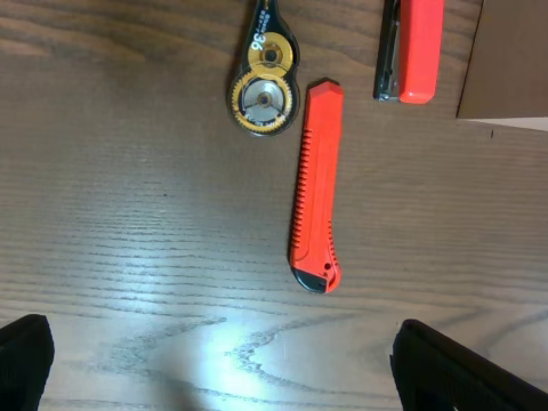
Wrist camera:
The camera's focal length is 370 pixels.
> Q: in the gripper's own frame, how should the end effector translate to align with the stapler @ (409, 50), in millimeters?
112 millimetres right, 59 millimetres up
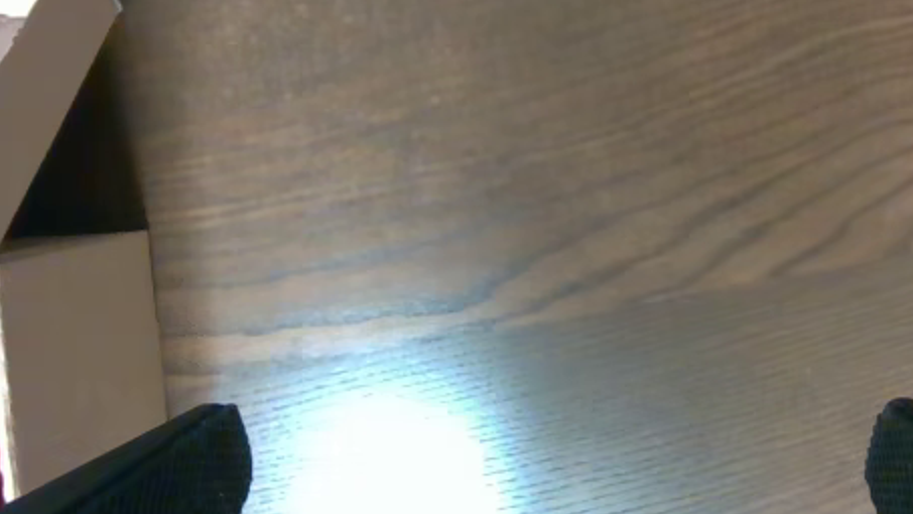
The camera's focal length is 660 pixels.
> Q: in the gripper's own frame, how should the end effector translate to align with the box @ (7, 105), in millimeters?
203 millimetres left, 7 millimetres up
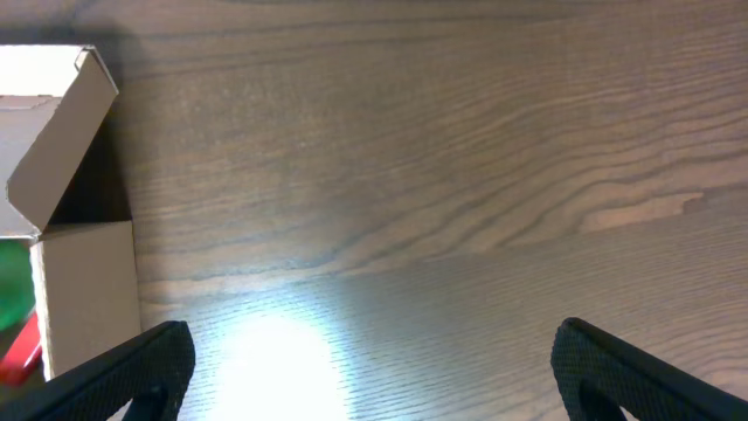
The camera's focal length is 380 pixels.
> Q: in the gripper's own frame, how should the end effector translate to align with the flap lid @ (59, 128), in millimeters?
199 millimetres left, 19 millimetres up
